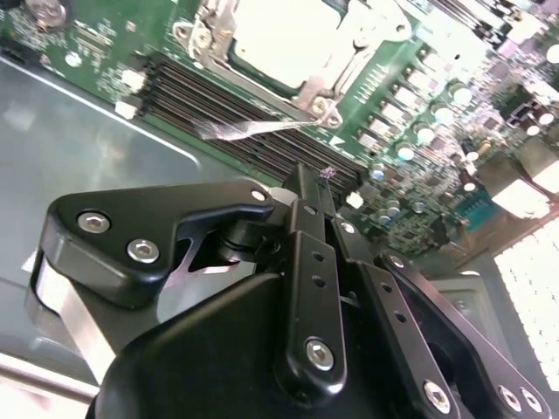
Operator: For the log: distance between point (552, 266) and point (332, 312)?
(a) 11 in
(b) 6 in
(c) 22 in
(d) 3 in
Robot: (b) 6 in
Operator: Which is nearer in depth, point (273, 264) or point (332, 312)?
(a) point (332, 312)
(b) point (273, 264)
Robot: (a) point (332, 312)
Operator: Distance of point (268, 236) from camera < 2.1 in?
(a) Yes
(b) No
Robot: (b) No
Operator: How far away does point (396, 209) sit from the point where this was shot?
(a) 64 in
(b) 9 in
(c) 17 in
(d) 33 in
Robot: (b) 9 in
